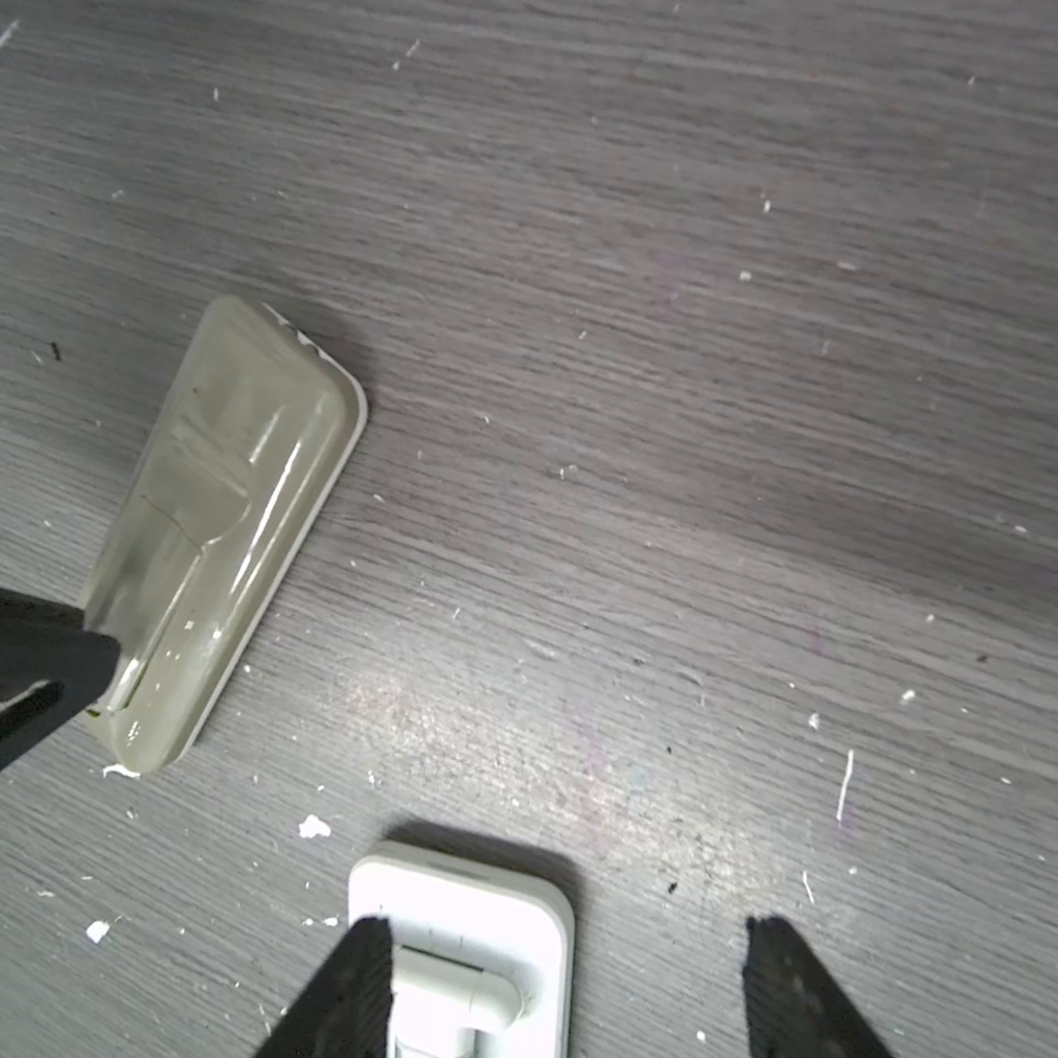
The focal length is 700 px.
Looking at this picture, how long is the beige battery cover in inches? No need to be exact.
5 inches
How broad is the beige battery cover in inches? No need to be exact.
2 inches
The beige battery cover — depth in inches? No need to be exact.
7 inches
